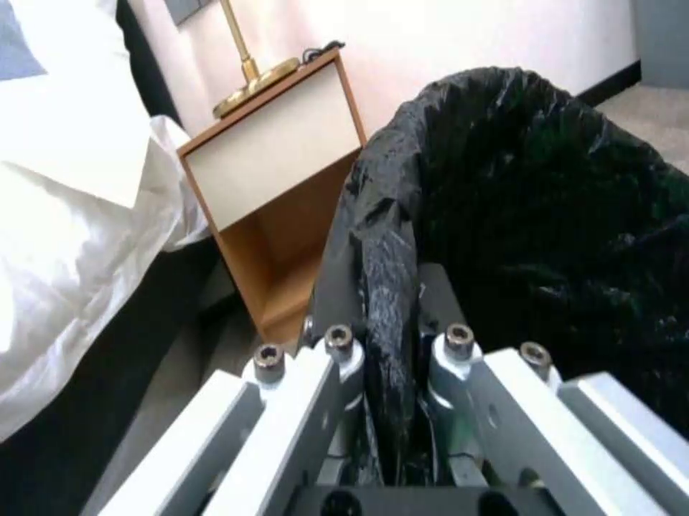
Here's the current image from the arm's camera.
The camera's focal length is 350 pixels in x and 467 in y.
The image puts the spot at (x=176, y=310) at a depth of 756 mm.
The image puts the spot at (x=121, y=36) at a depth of 883 mm.
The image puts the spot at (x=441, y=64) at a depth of 1050 mm.
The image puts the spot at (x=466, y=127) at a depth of 162 mm.
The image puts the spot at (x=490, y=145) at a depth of 173 mm.
